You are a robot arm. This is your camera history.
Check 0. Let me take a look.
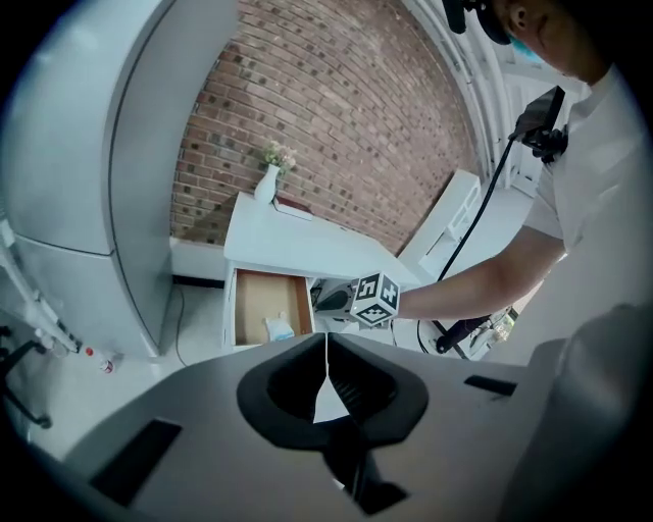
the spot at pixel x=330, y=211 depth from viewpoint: 126.1 cm
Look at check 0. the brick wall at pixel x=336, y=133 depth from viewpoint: 87.0 cm
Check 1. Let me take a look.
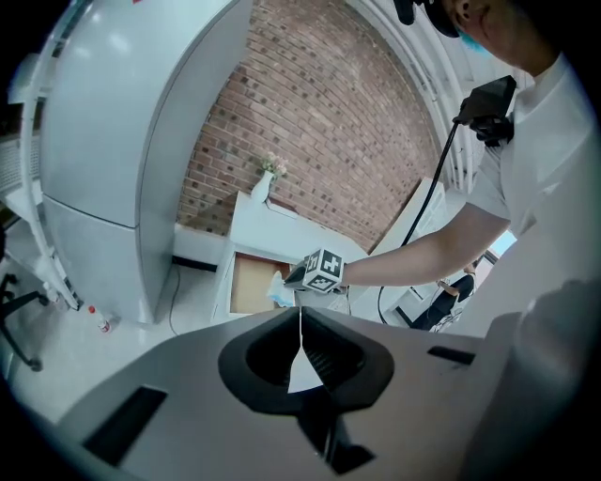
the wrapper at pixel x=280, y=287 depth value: 44.4 cm
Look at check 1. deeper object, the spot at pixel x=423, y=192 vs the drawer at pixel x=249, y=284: the spot at pixel x=423, y=192
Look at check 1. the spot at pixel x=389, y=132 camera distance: 114.1 cm
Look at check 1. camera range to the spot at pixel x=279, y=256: 63.0 cm
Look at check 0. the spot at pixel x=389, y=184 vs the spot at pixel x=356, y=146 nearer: the spot at pixel x=356, y=146
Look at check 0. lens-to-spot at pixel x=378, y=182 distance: 125.6 cm
